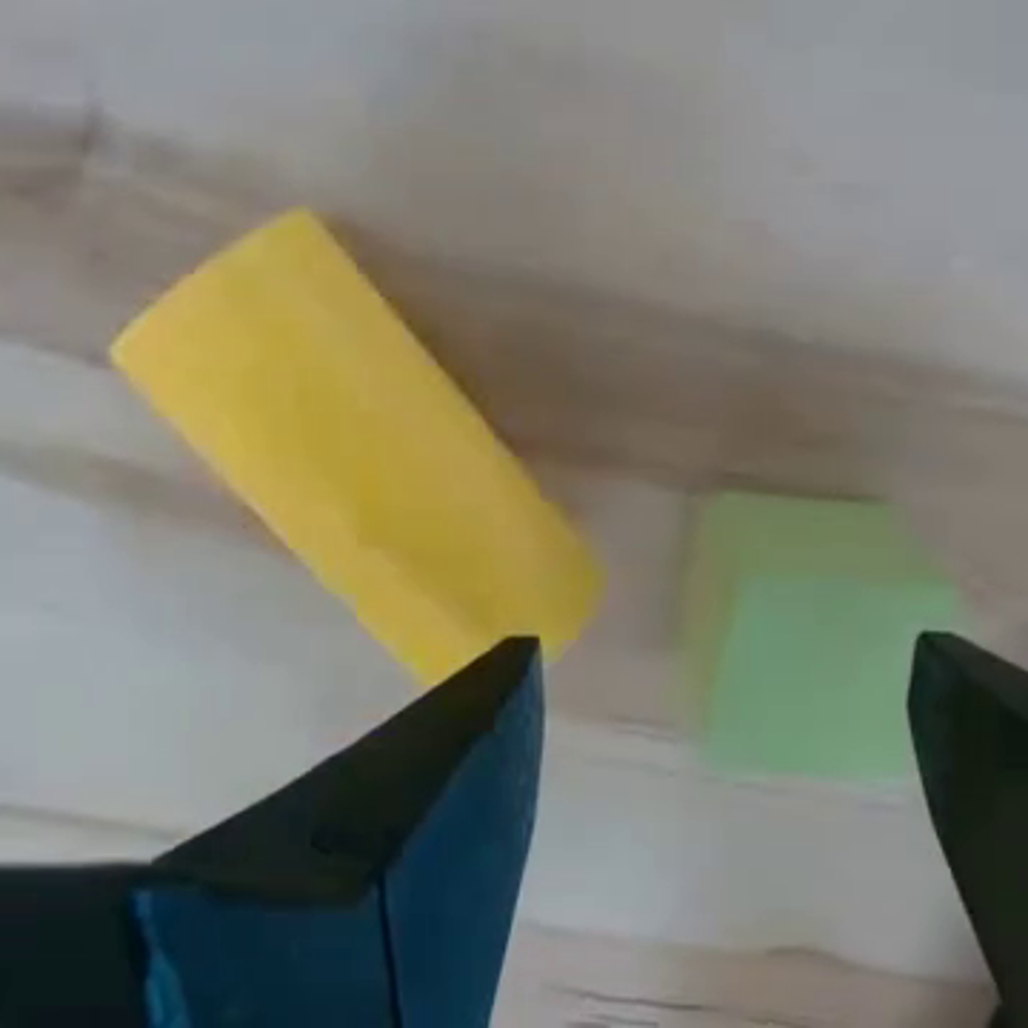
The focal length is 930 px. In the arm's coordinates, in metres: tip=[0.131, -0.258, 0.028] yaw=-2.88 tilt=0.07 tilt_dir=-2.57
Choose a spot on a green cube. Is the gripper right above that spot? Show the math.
Green cube: at (818, 589)
Going straight down, the gripper lands at: (717, 641)
Error right in the picture: about 0.012 m
Error up in the picture: about 0.007 m
Picture right, in the arm's axes = (cos(yaw), sin(yaw)) = (cos(-2.88), sin(-2.88)) = (-0.966, -0.259)
Picture up, in the arm's axes = (-sin(yaw), cos(yaw)) = (0.259, -0.966)
Move = error right * picture right + error up * picture up = 0.012 * (-0.966, -0.259) + 0.007 * (0.259, -0.966) = (-0.010, -0.010) m
Target = tip + move = (0.131, -0.258) + (-0.010, -0.010) = (0.121, -0.268) m
Distance to move = sqrt((-0.010)^2 + (-0.010)^2) = 0.014 m
Lined up (within 0.02 m)? 0.014 < 0.02, so yes
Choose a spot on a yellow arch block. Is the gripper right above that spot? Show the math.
Yellow arch block: at (272, 355)
Going straight down, the gripper lands at: (717, 641)
Error right in the picture: about -0.051 m
Error up in the picture: about 0.037 m
Picture right, in the arm's axes = (cos(yaw), sin(yaw)) = (cos(-2.88), sin(-2.88)) = (-0.966, -0.259)
Picture up, in the arm's axes = (-sin(yaw), cos(yaw)) = (0.259, -0.966)
Move = error right * picture right + error up * picture up = -0.051 * (-0.966, -0.259) + 0.037 * (0.259, -0.966) = (0.059, -0.023) m
Target = tip + move = (0.131, -0.258) + (0.059, -0.023) = (0.190, -0.281) m
Distance to move = sqrt(0.059^2 + (-0.023)^2) = 0.063 m
Lined up (within 0.02 m)? 0.063 >= 0.02, so no
